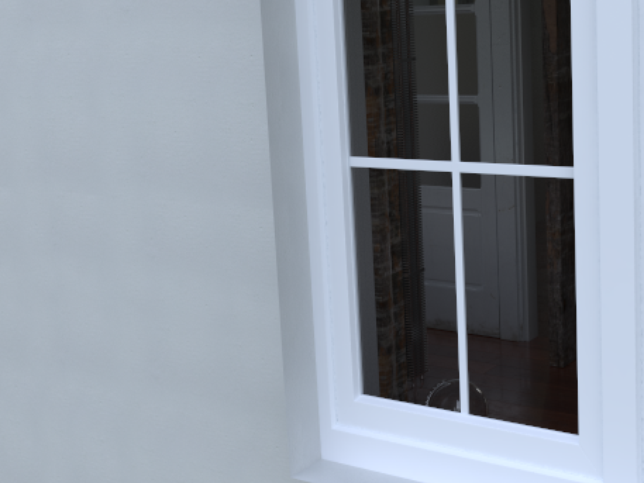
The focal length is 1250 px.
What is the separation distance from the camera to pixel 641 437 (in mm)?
2543

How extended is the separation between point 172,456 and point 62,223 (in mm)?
740

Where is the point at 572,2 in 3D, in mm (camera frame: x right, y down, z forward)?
(481, -462, 2431)

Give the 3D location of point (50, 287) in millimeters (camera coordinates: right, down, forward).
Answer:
(-808, 139, 3665)

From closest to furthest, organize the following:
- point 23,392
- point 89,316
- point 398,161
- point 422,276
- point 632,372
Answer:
point 632,372 → point 398,161 → point 89,316 → point 23,392 → point 422,276

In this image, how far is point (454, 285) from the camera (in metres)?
6.27

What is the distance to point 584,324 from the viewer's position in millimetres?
2565

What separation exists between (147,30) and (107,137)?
34 cm

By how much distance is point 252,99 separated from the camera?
3079mm

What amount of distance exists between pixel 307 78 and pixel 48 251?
1.20 m

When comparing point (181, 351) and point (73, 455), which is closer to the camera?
point (181, 351)

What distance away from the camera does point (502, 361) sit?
5.84 metres

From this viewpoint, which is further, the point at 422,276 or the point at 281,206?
the point at 422,276

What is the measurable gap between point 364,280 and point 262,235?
1.37m

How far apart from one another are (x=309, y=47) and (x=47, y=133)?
108 cm

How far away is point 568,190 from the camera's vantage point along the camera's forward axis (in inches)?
221

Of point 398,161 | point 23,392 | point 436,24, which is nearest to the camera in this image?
point 398,161

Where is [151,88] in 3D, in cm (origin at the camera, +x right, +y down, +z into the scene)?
(-45, -41, 327)

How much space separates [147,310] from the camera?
3.45 m

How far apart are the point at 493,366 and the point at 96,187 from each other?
2.79m

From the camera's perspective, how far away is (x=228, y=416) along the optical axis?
132 inches

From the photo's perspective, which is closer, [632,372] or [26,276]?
[632,372]

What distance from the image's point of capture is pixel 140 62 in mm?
3271
